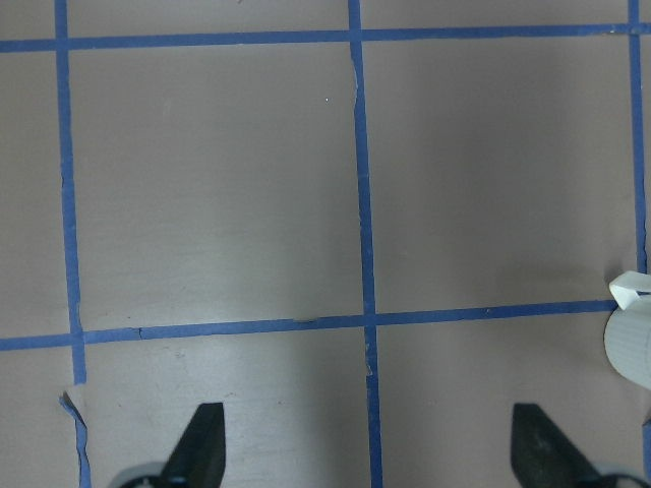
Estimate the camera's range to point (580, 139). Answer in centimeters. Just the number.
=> 40.5
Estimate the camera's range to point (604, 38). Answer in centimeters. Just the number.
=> 40.5
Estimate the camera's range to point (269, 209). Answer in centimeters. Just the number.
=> 39.0
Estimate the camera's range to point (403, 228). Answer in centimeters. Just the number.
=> 39.7
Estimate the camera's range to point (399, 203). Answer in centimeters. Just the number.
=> 39.7
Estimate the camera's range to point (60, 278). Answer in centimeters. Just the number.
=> 38.1
